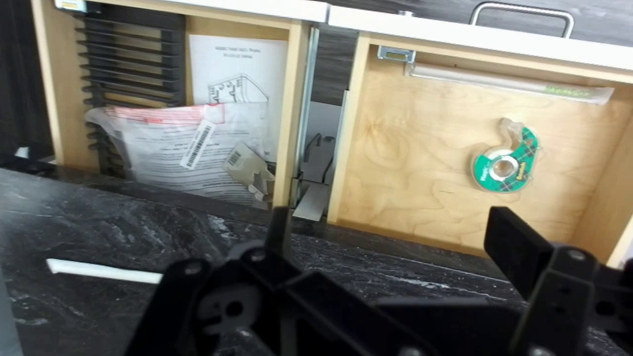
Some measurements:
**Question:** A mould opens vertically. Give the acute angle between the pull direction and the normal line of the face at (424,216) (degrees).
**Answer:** 1 degree

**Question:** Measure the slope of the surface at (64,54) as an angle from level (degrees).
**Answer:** 87 degrees

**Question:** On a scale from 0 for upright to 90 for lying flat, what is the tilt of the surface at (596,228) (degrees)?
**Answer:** 5 degrees

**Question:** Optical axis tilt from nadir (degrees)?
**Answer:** 25 degrees

